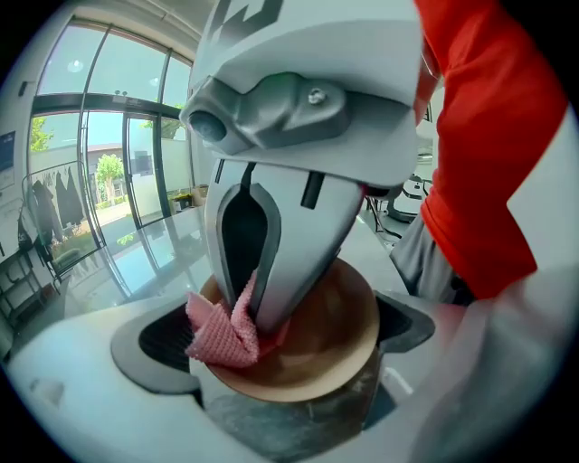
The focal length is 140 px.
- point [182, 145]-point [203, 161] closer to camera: Point [182, 145].
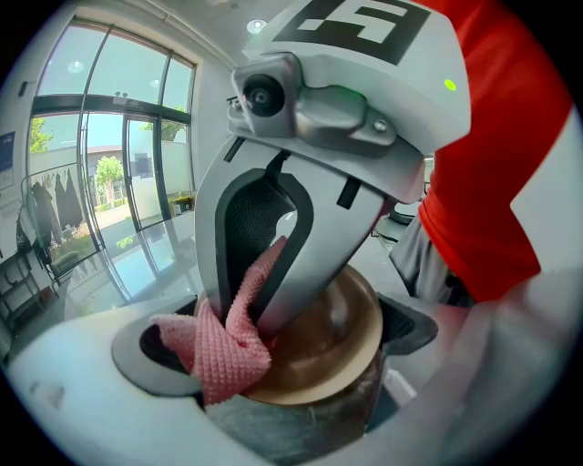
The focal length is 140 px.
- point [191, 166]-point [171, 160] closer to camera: Point [171, 160].
